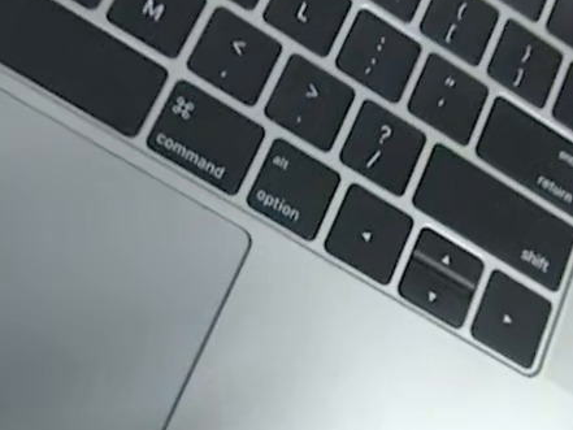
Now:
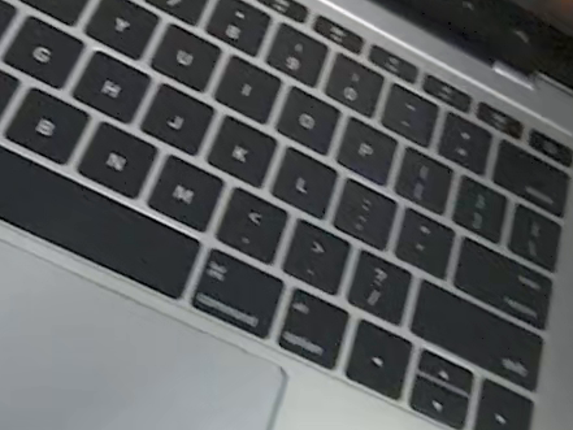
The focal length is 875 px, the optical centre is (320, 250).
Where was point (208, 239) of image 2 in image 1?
[177, 68]
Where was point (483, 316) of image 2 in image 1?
[507, 195]
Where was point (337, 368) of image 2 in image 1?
[315, 238]
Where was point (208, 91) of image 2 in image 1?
out of view
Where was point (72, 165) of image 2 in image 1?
out of view
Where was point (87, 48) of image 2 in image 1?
out of view
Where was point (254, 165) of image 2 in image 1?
out of view
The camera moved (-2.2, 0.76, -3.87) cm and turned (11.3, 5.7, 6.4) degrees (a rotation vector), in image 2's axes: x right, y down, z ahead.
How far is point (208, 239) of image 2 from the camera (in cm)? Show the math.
In image 1: (177, 68)
Lens distortion: small, but non-square pixels can throw off triangulation
Depth by eye ≈ 22.6 cm
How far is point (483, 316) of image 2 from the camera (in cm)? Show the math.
In image 1: (507, 195)
Lens distortion: small
Without the rotation = (507, 195) rotated by (-11.3, -5.7, -6.4) degrees = (421, 352)
Disparity in x = 421 - 483 = -62 px
Pixels from centre = 421 - 320 = 101 px
Depth = (focal length × move right - pixels from centre × move ahead) / disparity = (875 × (-2.2) - 101 × (-3.87)) / (-62) = (-1925 - (-390.87)) / (-62) = -1534.13 / (-62) = 24.7 cm
